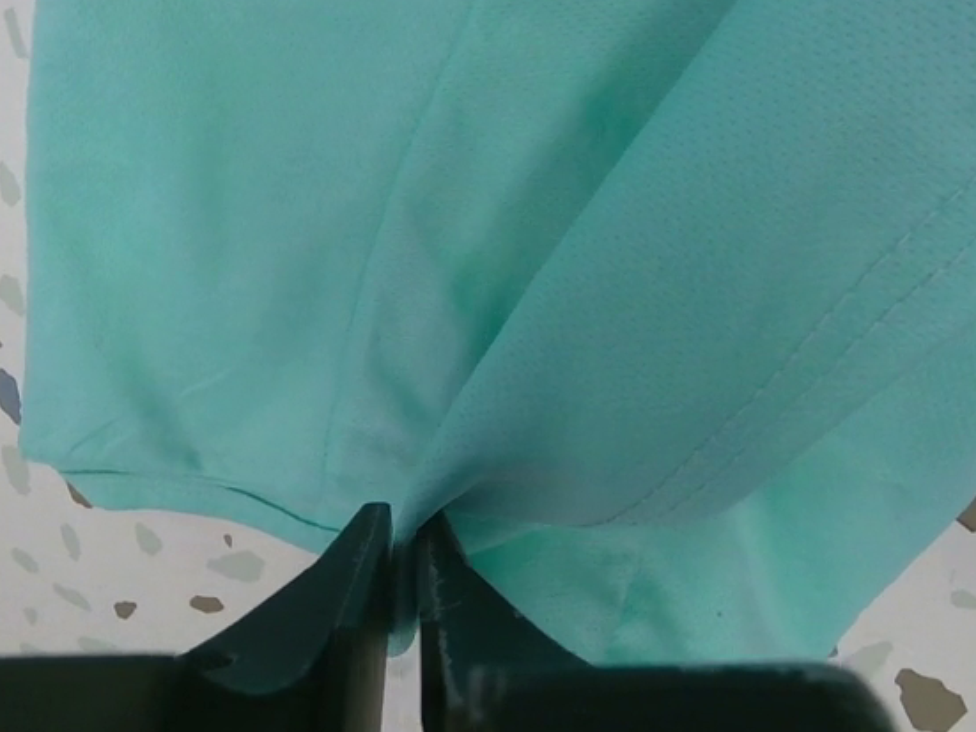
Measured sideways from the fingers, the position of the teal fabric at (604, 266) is 0.038m to the right.
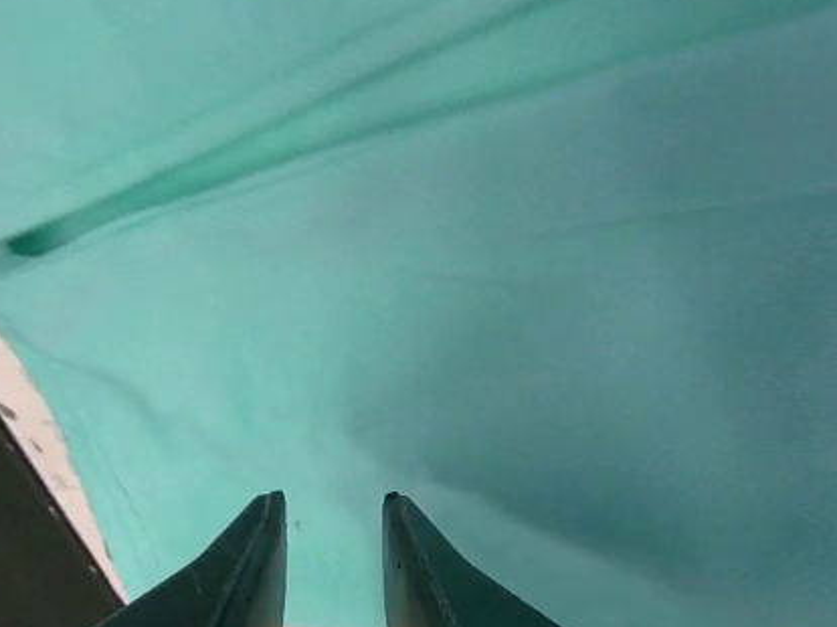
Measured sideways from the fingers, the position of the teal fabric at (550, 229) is 0.035m to the right.
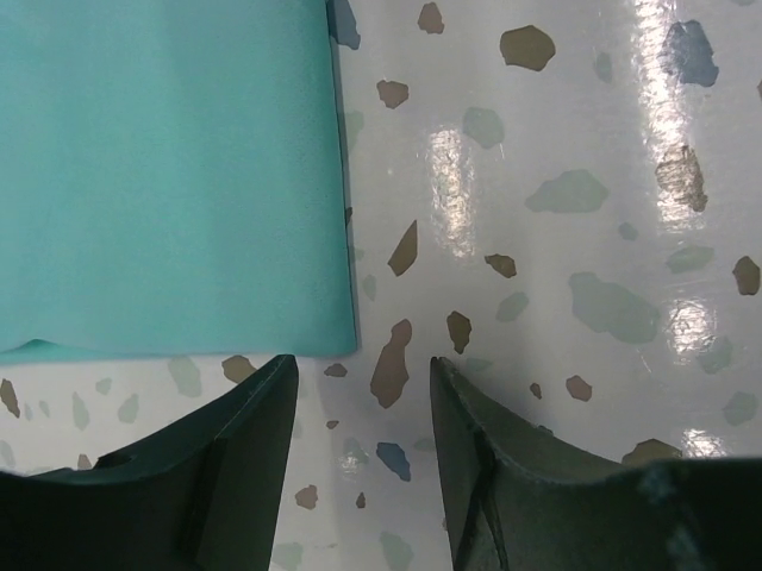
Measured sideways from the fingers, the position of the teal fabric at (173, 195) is 0.070m to the left.
